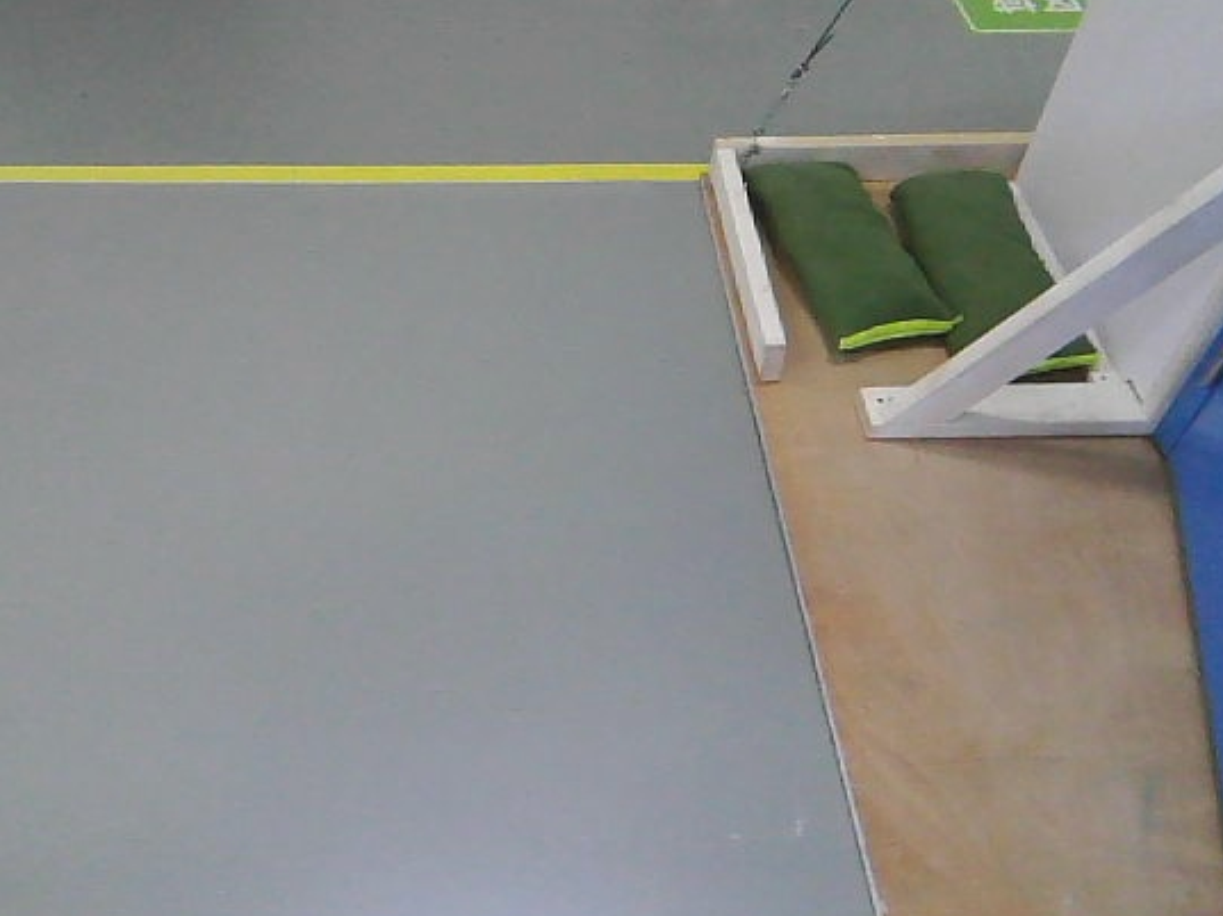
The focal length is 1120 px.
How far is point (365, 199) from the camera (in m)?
2.084
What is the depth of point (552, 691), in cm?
143.7
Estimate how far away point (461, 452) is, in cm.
169.3
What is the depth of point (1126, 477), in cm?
162.4
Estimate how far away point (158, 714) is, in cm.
143.3
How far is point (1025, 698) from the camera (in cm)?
139.8
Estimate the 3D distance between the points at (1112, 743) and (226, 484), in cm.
122.6
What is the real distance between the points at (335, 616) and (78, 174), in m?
1.192
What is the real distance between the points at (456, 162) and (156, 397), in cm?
76.8
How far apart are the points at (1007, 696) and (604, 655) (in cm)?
50.6
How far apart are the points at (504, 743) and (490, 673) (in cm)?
10.1
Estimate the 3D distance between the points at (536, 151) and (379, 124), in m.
0.369
